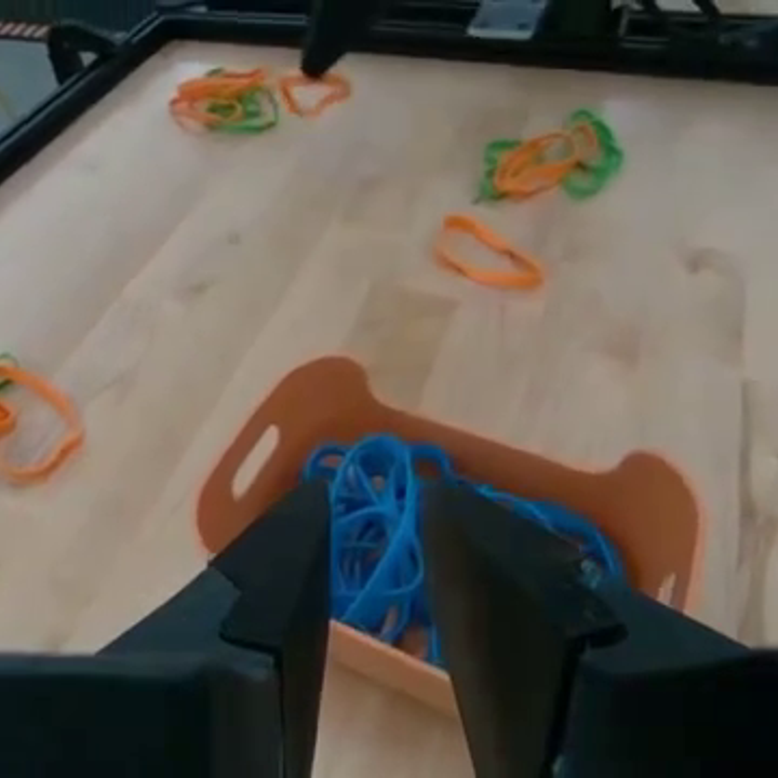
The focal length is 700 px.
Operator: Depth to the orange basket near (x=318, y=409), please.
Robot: ~28.4 cm.
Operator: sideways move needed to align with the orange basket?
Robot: Left 0.7 cm.
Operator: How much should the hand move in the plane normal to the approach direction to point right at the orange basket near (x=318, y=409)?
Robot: Left 0.7 cm, down 4.7 cm.
